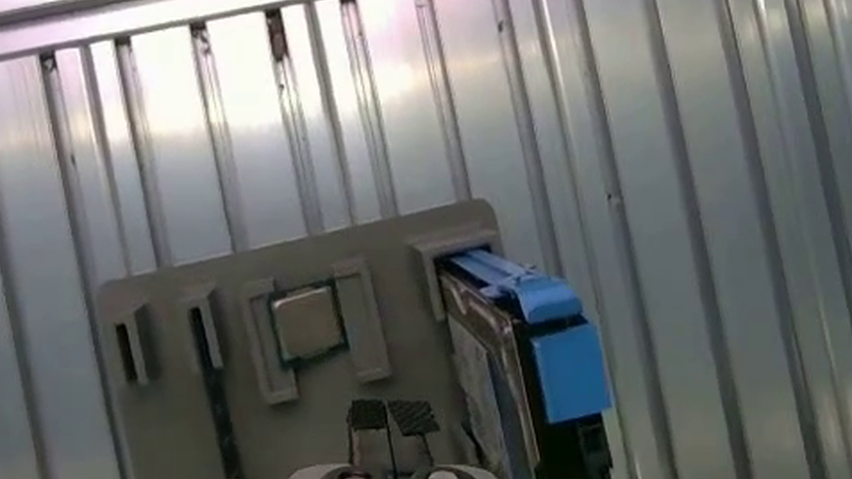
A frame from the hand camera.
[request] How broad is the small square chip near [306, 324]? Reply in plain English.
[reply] Roughly 3.2 centimeters.
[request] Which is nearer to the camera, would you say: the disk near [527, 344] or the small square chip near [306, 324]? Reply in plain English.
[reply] I'd say the disk.
